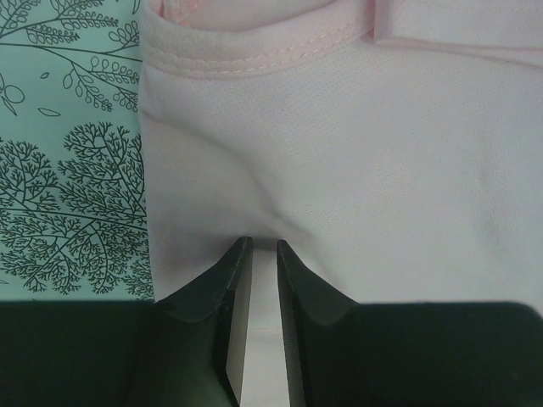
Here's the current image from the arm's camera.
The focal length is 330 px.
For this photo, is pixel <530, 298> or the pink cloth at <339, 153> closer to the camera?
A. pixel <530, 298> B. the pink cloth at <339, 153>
B
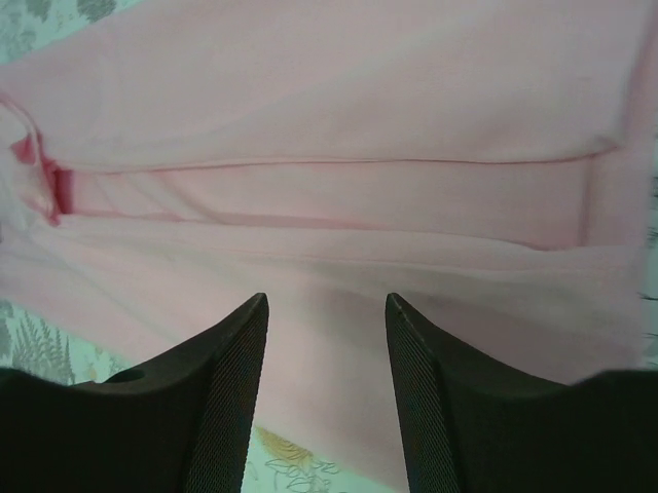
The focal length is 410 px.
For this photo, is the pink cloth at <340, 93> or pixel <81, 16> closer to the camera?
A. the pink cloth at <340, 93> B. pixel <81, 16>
A
